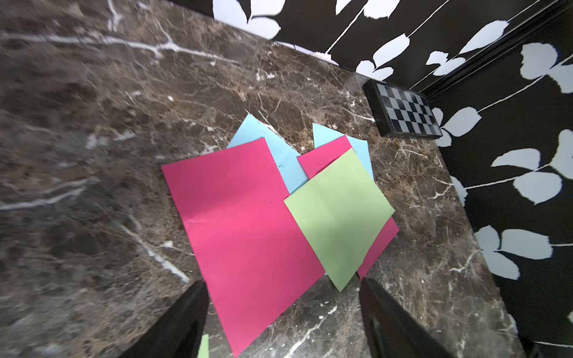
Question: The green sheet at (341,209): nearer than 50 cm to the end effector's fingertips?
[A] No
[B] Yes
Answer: B

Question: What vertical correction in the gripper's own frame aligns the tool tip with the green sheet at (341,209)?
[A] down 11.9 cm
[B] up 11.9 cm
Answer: A

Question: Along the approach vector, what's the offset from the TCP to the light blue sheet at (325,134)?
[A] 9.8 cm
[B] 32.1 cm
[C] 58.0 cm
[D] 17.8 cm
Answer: B

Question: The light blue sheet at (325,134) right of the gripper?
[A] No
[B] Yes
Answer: B

